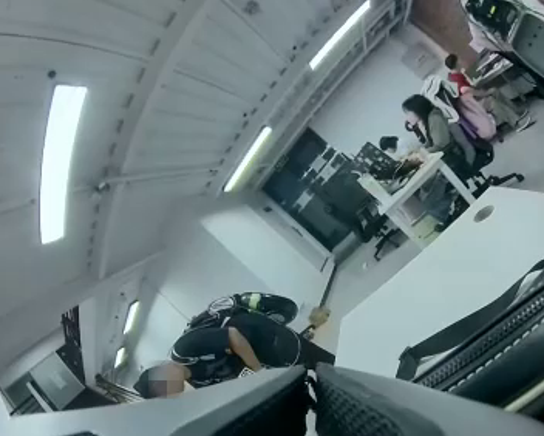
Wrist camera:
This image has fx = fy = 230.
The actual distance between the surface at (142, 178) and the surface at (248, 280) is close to 186 cm.
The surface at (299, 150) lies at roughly 444 cm from the camera.
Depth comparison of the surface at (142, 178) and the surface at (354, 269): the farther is the surface at (354, 269).
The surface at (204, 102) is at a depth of 256 cm.
